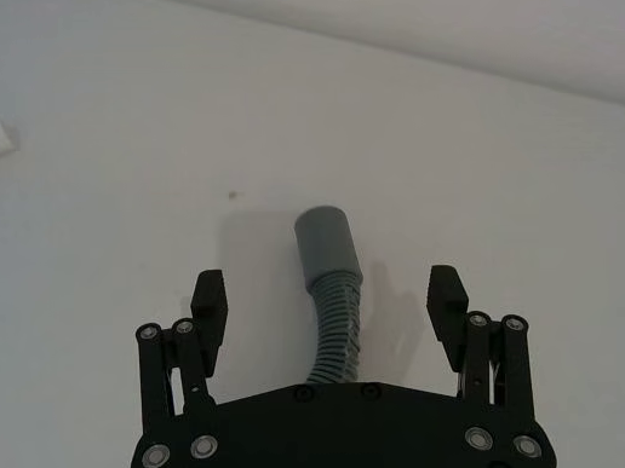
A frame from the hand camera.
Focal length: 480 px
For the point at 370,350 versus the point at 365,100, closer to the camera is the point at 370,350.
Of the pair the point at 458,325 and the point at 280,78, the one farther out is the point at 280,78.
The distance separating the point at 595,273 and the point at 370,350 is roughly 117 mm.
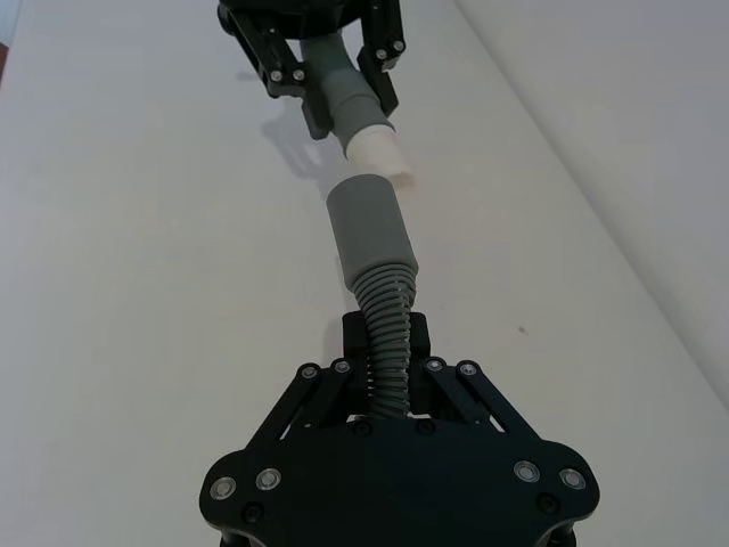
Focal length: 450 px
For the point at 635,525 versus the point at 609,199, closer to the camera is the point at 635,525.
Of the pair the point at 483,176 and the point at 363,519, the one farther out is the point at 483,176.
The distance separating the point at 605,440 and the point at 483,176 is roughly 224 mm.
